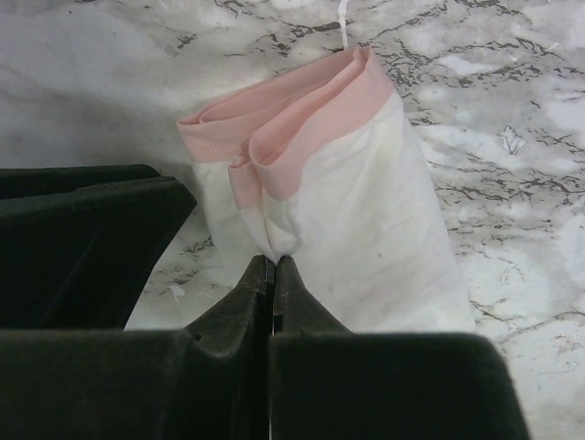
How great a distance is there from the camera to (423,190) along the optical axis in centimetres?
15.7

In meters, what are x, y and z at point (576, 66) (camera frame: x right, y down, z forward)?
(0.106, -0.057, 0.140)

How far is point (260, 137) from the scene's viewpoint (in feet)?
0.454

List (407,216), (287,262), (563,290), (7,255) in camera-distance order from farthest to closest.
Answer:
(563,290), (407,216), (287,262), (7,255)

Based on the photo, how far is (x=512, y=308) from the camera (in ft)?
0.626

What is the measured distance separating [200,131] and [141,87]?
0.090 ft

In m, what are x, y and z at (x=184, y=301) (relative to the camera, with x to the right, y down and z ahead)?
(-0.053, 0.040, 0.187)

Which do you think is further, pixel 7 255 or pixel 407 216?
pixel 407 216

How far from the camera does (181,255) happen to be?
175mm

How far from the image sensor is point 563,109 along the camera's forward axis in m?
0.147

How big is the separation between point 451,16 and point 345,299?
0.124 metres

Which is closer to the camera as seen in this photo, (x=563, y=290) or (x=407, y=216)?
(x=407, y=216)

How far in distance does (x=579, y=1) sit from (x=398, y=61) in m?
0.064

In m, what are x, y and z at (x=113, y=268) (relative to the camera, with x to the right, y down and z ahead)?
(-0.057, 0.015, 0.121)

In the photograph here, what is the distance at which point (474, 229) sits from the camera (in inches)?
6.72

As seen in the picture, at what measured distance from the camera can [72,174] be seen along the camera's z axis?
0.420 ft

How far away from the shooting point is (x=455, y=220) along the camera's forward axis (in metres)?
0.169

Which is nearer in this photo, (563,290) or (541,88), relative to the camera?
(541,88)

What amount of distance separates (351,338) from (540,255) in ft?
0.598

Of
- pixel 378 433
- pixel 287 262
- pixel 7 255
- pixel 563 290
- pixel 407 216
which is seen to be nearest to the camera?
pixel 378 433

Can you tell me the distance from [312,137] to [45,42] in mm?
102

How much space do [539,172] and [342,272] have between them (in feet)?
0.306

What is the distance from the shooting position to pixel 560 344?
0.202m
